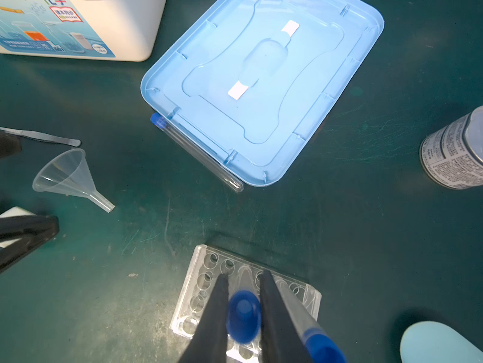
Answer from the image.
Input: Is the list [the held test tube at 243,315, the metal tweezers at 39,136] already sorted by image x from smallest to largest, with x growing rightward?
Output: no
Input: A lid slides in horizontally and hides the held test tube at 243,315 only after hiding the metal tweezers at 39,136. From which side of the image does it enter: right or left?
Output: left
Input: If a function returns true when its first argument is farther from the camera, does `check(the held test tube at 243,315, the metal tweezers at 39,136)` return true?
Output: no
